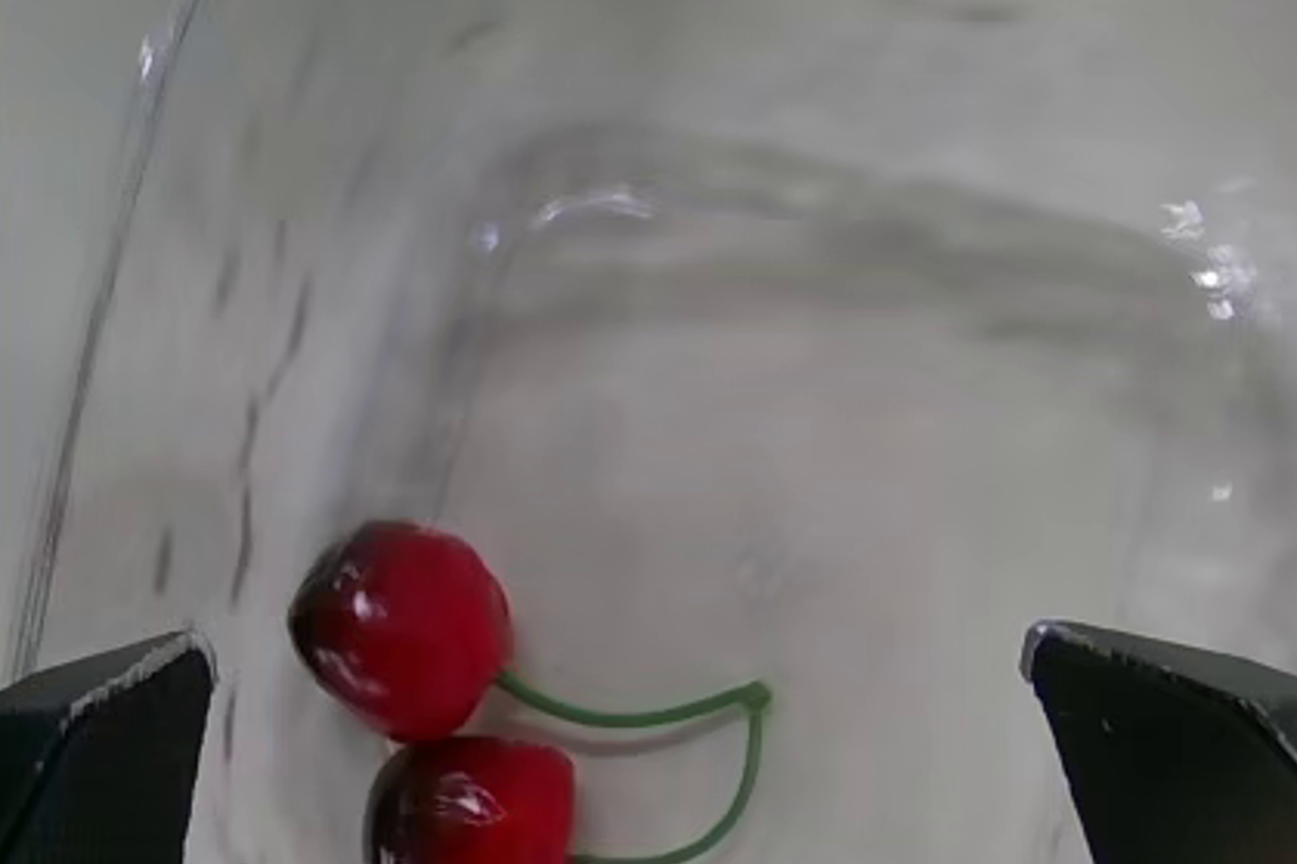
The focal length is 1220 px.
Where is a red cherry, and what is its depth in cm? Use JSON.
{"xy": [468, 812], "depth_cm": 16.5}
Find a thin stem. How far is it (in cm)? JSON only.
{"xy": [756, 707], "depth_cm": 18.3}
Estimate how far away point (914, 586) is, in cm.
18.1
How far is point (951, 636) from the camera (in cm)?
18.0
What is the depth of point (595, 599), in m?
0.185
